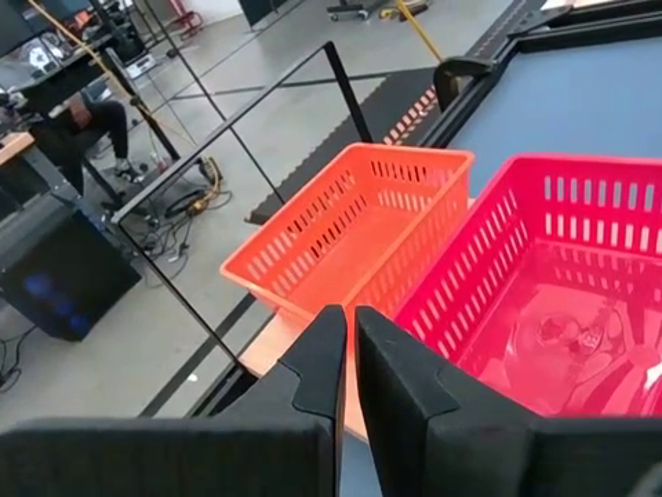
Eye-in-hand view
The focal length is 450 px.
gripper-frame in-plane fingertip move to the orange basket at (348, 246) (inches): right by 0.8; down by 2.3
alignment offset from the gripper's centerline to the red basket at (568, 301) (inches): right by 5.3; down by 2.2
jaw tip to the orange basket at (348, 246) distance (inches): 9.4
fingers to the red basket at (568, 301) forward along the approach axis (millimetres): 128
